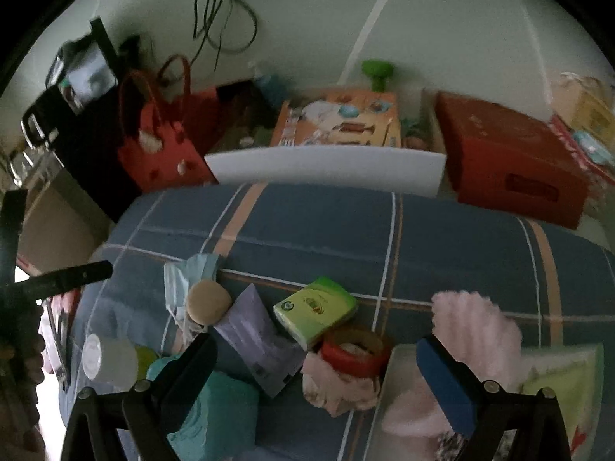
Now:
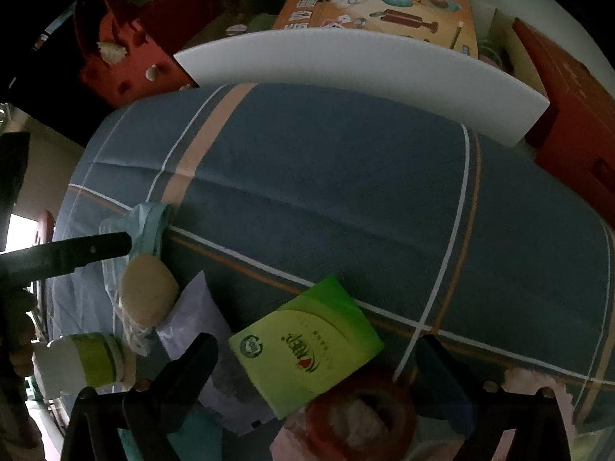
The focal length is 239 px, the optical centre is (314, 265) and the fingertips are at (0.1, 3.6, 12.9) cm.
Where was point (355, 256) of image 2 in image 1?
[336, 269]
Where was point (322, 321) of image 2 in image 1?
[323, 291]
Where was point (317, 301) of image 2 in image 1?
[318, 284]
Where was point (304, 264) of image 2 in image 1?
[309, 277]
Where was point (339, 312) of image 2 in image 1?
[332, 288]
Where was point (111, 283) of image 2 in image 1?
[172, 303]
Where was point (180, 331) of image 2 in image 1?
[236, 321]
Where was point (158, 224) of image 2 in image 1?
[215, 265]
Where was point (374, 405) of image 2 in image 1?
[363, 345]
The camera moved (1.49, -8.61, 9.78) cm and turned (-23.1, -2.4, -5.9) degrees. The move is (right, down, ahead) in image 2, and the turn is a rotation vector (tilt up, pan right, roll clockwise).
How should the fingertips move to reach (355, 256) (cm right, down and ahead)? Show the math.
In image 1: (336, 269)
Lens distortion: small
With the camera's turn undone = (336, 269) rotated by (23.1, 2.4, 5.9) degrees = (353, 171)
Parallax in y = 171 - 256 = -85 px
Pixels from centre = 171 - 265 = -94 px
Depth = (focal length * move down - pixels from centre * move ahead) / parallax = (239 * (-8.61) - (-94) * 9.78) / (-85) = (-2057.79 - (-919.32)) / (-85) = -1138.47 / (-85) = 13.4 cm
Right of the camera = (x - centre x) * depth / focal length = (355 - 314) * 13.4 / 239 = 2.3 cm
Down from the camera = (y - centre y) * depth / focal length = (256 - 265) * 13.4 / 239 = -0.5 cm
Offset = (right, down, depth) - fingertips = (2.3, -0.5, 13.4) - (0.1, 3.6, 12.9) = (2.2, -4.1, 0.5) cm
Would closing now pinch that exact spot? no
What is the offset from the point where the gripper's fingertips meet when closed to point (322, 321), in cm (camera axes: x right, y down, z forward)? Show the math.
In image 1: (323, 291)
Lens distortion: small
With the camera's turn undone = (323, 291) rotated by (23.1, 2.4, 5.9) degrees = (336, 194)
Parallax in y = 194 - 321 = -127 px
Pixels from centre = 194 - 265 = -71 px
Depth = (focal length * move down - pixels from centre * move ahead) / parallax = (239 * (-8.61) - (-71) * 9.78) / (-127) = (-2057.79 - (-694.38)) / (-127) = -1363.41 / (-127) = 10.7 cm
Right of the camera = (x - centre x) * depth / focal length = (322 - 314) * 10.7 / 239 = 0.4 cm
Down from the camera = (y - centre y) * depth / focal length = (321 - 265) * 10.7 / 239 = 2.5 cm
Offset = (right, down, depth) - fingertips = (0.4, 2.5, 10.7) - (0.1, 3.6, 12.9) = (0.3, -1.1, -2.2) cm
Would closing now pinch that exact spot? maybe
